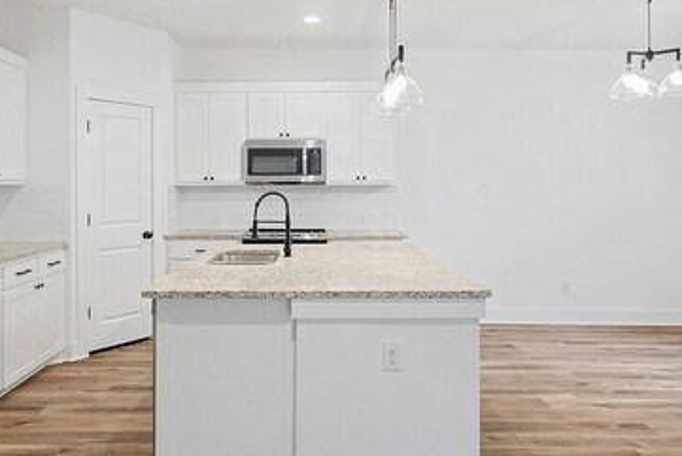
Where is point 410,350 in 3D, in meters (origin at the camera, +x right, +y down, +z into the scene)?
(0.28, 0.50, 2.54)

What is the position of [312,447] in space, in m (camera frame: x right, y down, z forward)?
(-0.12, 0.90, 2.55)

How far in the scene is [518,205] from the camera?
19.8 ft

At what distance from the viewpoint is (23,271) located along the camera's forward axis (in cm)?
380

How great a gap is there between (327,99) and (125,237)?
7.17 ft

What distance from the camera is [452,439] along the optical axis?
256cm

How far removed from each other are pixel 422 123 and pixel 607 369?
2.70 m

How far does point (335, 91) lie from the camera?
5.53 meters

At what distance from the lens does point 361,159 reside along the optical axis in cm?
561

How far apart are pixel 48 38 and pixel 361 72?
2.83 meters

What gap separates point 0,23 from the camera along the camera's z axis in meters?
4.36

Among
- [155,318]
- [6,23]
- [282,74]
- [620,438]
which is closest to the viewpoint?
[155,318]

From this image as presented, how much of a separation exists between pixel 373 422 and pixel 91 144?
3.23 m

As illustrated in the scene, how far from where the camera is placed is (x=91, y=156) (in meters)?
4.56

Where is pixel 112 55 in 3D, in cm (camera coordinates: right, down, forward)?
(-185, -139, 471)

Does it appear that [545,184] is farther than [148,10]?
Yes

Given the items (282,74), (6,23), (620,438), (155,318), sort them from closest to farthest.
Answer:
1. (155,318)
2. (620,438)
3. (6,23)
4. (282,74)

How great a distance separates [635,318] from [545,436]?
10.8 feet

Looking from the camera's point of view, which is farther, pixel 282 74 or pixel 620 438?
pixel 282 74

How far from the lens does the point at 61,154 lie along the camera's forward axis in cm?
439

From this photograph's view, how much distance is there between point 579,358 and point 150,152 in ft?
12.7

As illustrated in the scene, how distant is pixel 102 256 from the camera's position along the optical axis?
15.4ft

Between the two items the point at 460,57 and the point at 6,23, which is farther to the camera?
the point at 460,57
